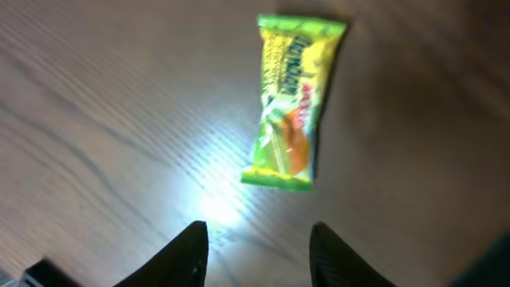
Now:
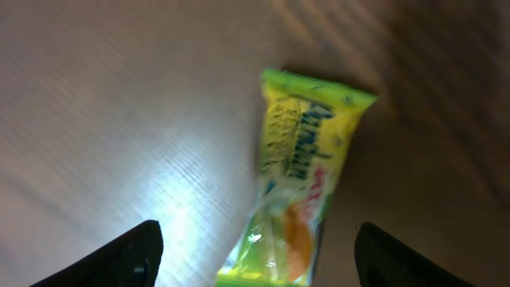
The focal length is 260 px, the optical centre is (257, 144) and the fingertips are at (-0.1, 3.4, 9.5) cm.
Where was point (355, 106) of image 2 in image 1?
[332, 34]
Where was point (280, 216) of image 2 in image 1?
[278, 122]
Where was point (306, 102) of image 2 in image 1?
[291, 36]
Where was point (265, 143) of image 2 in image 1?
[264, 70]
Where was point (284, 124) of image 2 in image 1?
[275, 55]
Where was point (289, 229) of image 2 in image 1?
[288, 133]
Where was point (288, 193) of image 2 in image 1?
[283, 105]
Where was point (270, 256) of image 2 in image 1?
[276, 154]
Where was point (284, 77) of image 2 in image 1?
[274, 20]
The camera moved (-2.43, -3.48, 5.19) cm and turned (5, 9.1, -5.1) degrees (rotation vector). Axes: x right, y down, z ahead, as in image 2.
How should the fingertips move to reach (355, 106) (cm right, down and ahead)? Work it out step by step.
In image 1: (332, 34)
Lens distortion: small
Corrected for the turn = (332, 34) rotated by (-5, -9.1, 5.1) degrees = (295, 68)
Parallax in x = 295 - 355 = -60 px
Pixels from centre = 295 - 257 = 38 px
Depth = (focal length * move right - pixels from centre * move ahead) / parallax = (260 * (-2.43) - 38 * 5.19) / (-60) = (-631.8 - 197.22) / (-60) = -829.02 / (-60) = 13.8 cm
Right of the camera = (x - centre x) * depth / focal length = (355 - 257) * 13.8 / 260 = 5.2 cm
Down from the camera = (y - centre y) * depth / focal length = (106 - 144) * 13.8 / 260 = -2.0 cm
Offset = (right, down, depth) - fingertips = (5.2, -2.0, 13.8) - (-0.1, 3.4, 9.5) = (5.3, -5.4, 4.3) cm
Would the fingertips close on that exact spot? no
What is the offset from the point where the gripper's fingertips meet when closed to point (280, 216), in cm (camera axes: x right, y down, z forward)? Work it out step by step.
In image 1: (278, 122)
Lens distortion: small
Corrected for the turn = (278, 122) rotated by (-5, -9.1, 5.1) degrees = (238, 145)
Parallax in y = 145 - 216 = -71 px
Pixels from centre = 145 - 144 = 1 px
Depth = (focal length * move down - pixels from centre * move ahead) / parallax = (260 * (-3.48) - 1 * 5.19) / (-71) = (-904.8 - 5.19) / (-71) = -909.99 / (-71) = 12.8 cm
Right of the camera = (x - centre x) * depth / focal length = (280 - 257) * 12.8 / 260 = 1.1 cm
Down from the camera = (y - centre y) * depth / focal length = (216 - 144) * 12.8 / 260 = 3.5 cm
Offset = (right, down, depth) - fingertips = (1.1, 3.5, 12.8) - (-0.1, 3.4, 9.5) = (1.2, 0.1, 3.3) cm
Would the fingertips close on that exact spot? no
